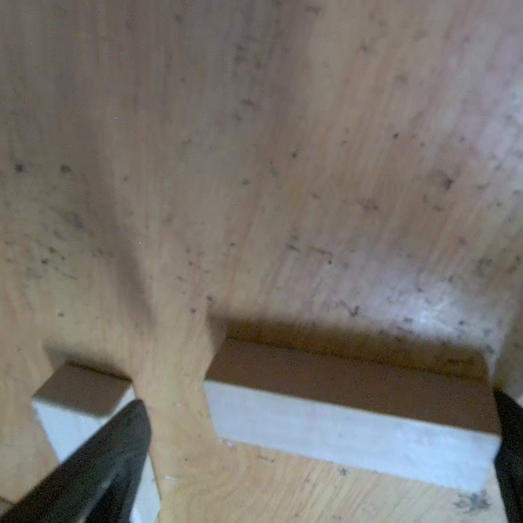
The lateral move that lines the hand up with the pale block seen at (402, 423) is 0.8 in to the right.
